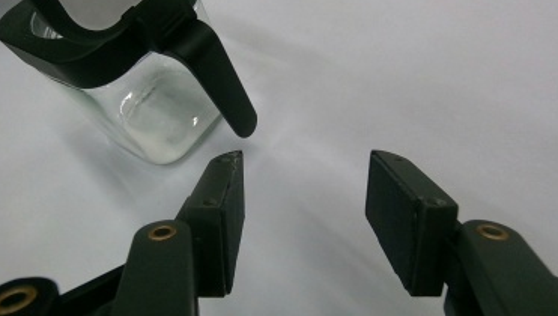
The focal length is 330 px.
**Which is farther away in this picture, the jar at (149, 106) or point (50, 60)?**
The jar at (149, 106).

**If I'm looking through this camera, how far away is point (405, 85) (cm)?**
Around 18.5 centimeters.

**camera distance: point (542, 42) less than point (30, 142)? Reply YES or NO.**
YES.

**Please verify whether the lens is less than 8.3 centimeters from point (178, 122). Reply YES or NO.**
NO.

